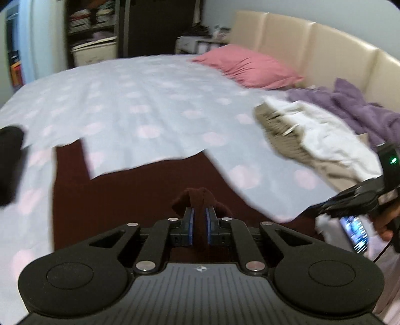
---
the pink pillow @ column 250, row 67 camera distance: 94.0 cm.
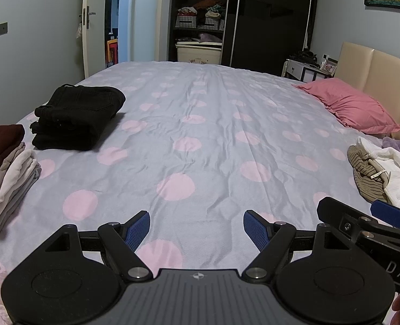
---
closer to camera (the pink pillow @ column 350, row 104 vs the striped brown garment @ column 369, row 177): The striped brown garment.
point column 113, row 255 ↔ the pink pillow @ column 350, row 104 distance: 121.7 cm.
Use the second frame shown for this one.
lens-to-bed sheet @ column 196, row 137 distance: 53.6 cm.
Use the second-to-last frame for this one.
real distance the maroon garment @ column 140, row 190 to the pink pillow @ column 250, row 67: 94.7 cm.
